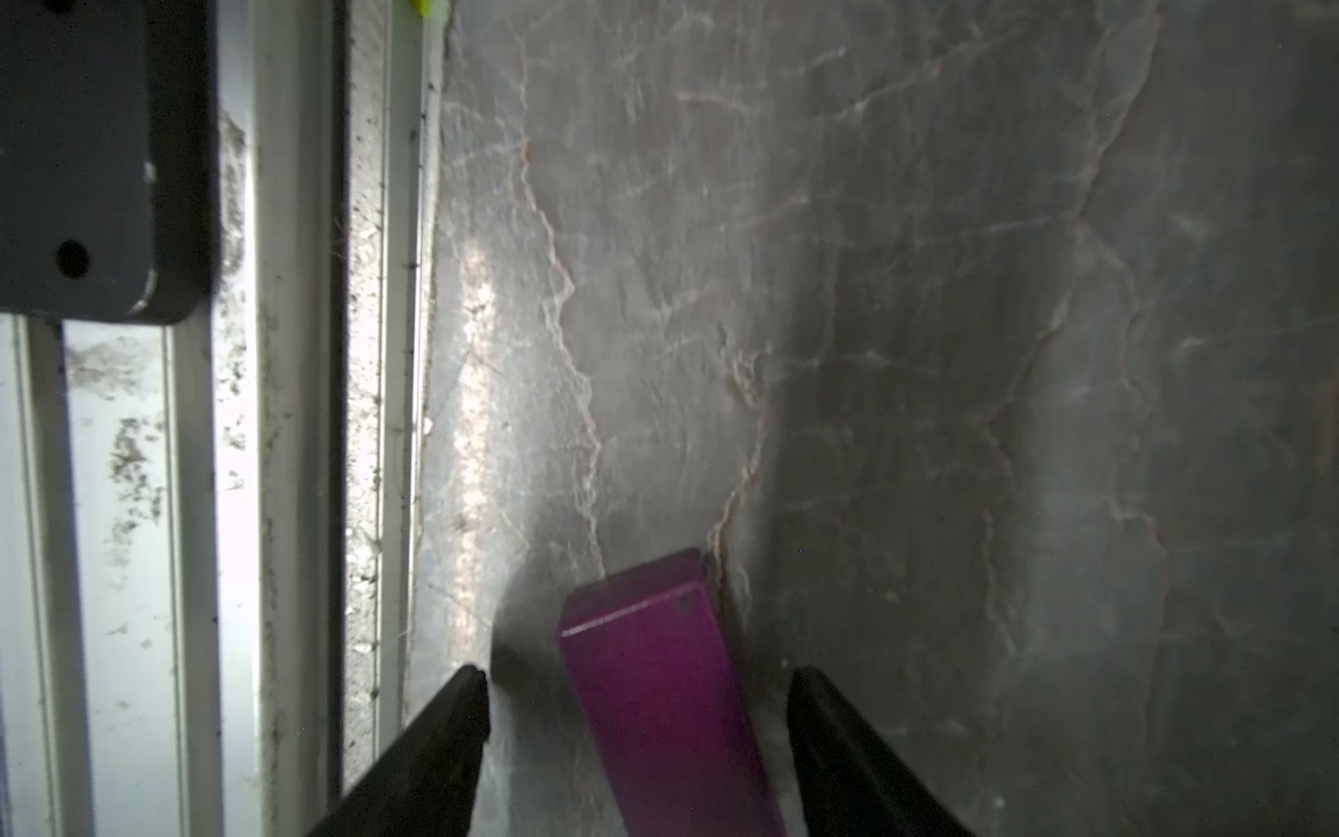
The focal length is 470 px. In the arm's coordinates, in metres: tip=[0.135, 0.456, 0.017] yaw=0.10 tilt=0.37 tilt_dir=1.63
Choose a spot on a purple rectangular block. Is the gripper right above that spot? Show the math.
Purple rectangular block: at (664, 695)
Where the gripper would land: (652, 687)
Error right in the image ~ 0.002 m
Error up in the image ~ 0.005 m
Image right, in the arm's axes = (cos(yaw), sin(yaw)) = (cos(0.10), sin(0.10)) = (0.995, 0.100)
Image up, in the arm's axes = (-sin(yaw), cos(yaw)) = (-0.100, 0.995)
Move = error right * image right + error up * image up = 0.002 * (0.995, 0.100) + 0.005 * (-0.100, 0.995) = (0.001, 0.005) m
Target = tip + move = (0.135, 0.456) + (0.001, 0.005) = (0.136, 0.461) m
Distance to move = sqrt(0.001**2 + 0.005**2) = 0.005 m
Lined up (within 0.02 m)? 0.005 < 0.02, so yes
